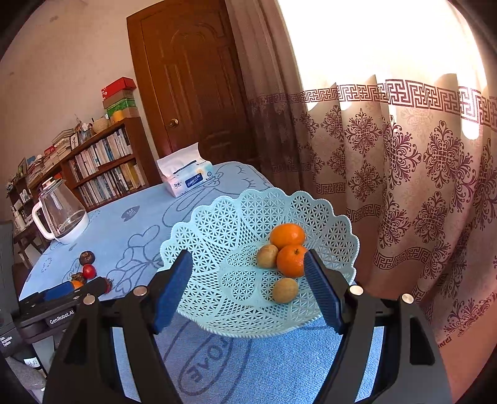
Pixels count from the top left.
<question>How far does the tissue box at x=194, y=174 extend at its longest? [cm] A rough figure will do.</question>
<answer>~13 cm</answer>
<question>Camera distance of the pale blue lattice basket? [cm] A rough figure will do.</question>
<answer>~20 cm</answer>
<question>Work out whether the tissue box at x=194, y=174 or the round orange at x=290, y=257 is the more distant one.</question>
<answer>The tissue box</answer>
